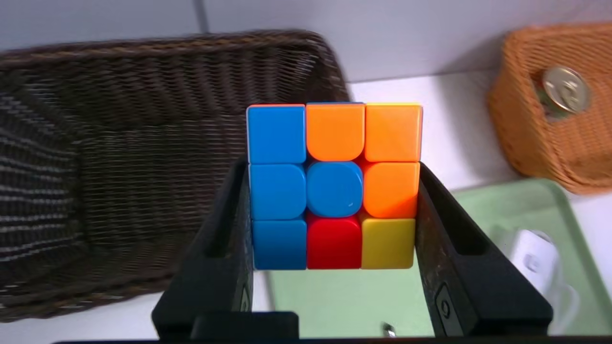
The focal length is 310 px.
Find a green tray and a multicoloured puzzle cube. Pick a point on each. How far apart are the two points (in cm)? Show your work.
Green tray: at (343, 301), depth ~ 32.7 cm
Multicoloured puzzle cube: at (334, 151), depth ~ 10.8 cm
Gap in the image plane ~ 14.7 cm
Depth gap = 32.7 - 10.8 = 21.9 cm
Distance = sqrt(gap in the image plane**2 + depth gap**2) = sqrt(14.7**2 + 21.9**2) = 26.4 cm
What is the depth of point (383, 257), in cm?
11.4
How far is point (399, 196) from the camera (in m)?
0.110
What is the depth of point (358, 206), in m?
0.110
